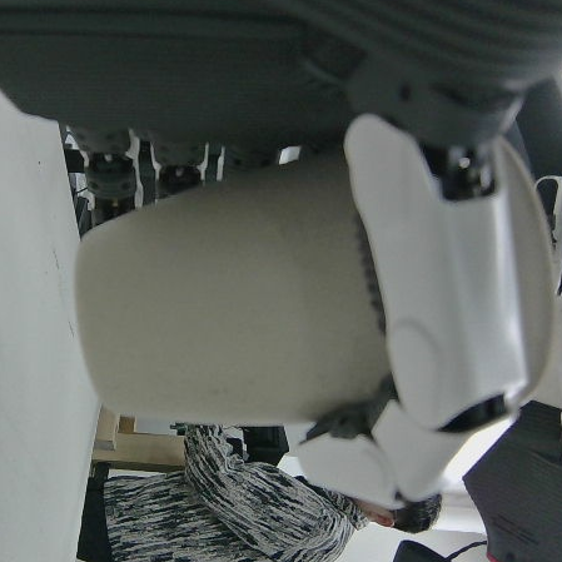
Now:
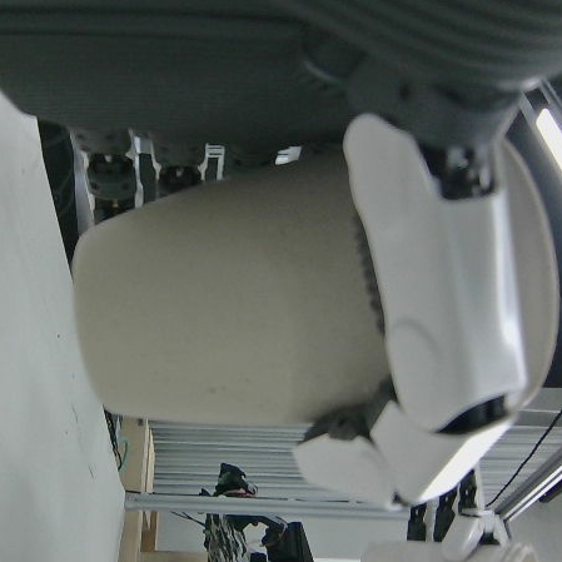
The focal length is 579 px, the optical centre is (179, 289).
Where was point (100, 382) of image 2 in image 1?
moved
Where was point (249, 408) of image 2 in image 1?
moved
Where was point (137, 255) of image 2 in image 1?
moved
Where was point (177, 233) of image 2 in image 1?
moved
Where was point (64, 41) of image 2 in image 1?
on the gripper
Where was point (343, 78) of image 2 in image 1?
on the gripper
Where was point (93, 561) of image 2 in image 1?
[71, 421]
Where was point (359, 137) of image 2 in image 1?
on the gripper
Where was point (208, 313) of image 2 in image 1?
moved
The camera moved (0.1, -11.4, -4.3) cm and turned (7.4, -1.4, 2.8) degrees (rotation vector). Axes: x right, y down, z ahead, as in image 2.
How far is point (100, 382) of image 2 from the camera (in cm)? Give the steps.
Match in image 1: it moved, so can't triangulate
Depth by eye ≈ 12.6 cm
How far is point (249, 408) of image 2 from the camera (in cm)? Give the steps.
Match in image 1: it moved, so can't triangulate
Depth by eye ≈ 11.6 cm
